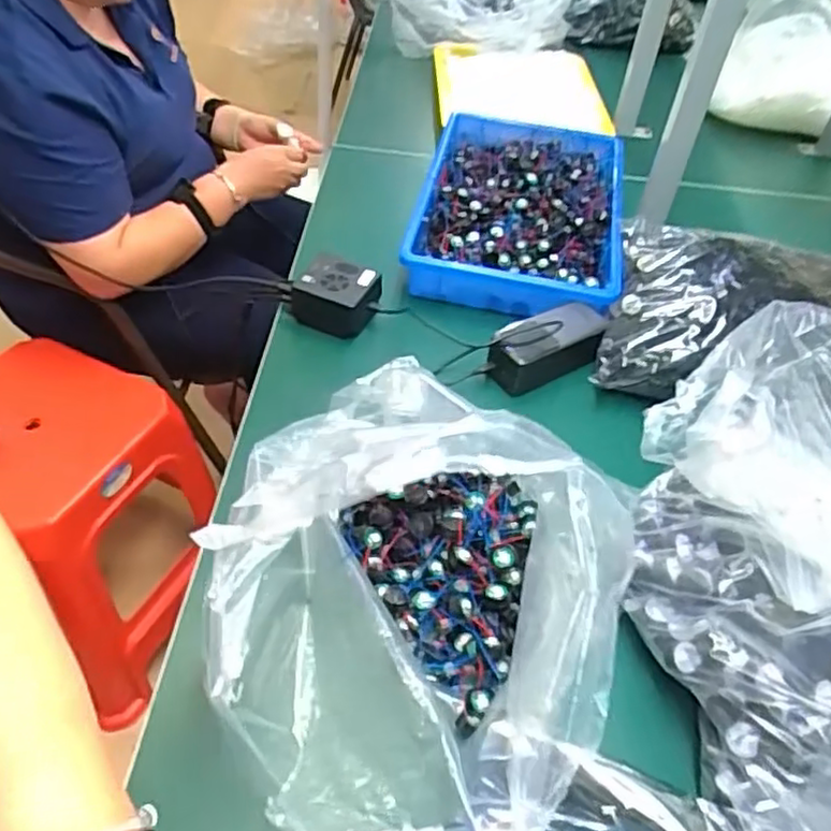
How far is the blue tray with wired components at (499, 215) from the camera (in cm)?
93.6
